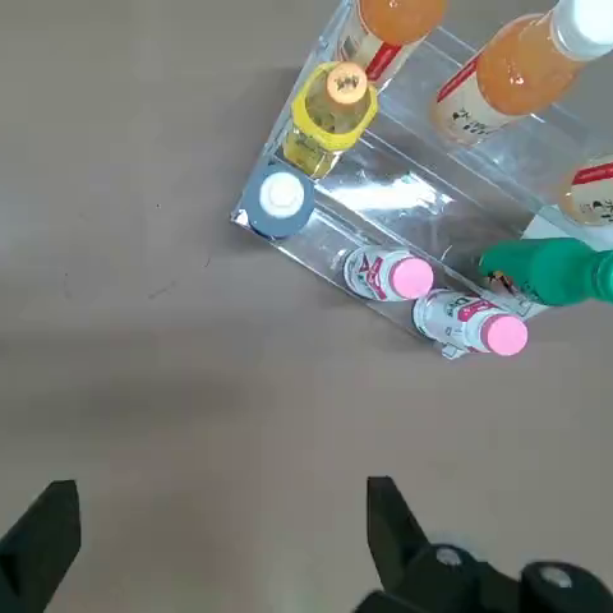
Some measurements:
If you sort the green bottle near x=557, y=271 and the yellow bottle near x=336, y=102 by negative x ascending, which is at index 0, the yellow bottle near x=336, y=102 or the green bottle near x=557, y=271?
the green bottle
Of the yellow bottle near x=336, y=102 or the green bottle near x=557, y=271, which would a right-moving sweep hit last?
the green bottle
